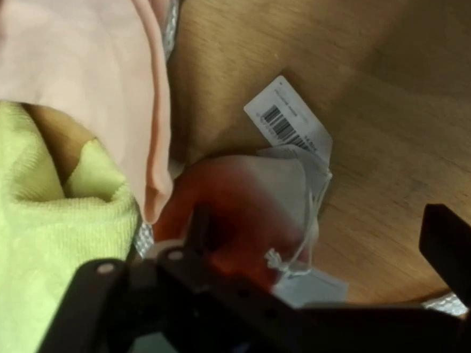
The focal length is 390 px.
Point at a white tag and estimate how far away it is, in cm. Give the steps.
Pixel: (283, 118)
Endpoints: (271, 145), (312, 113)
Size in pixels = √((312 − 271)² + (145 − 113)²) = 52 px
True size ≈ 2.7 cm
Distance = focal length × true size / size in pixels = 390 × 2.7 / 52 = 20.2 cm
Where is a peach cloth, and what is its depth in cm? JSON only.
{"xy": [37, 37], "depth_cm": 16.5}
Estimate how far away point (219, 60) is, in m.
0.197
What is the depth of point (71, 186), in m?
0.224
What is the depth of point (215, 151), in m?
0.215
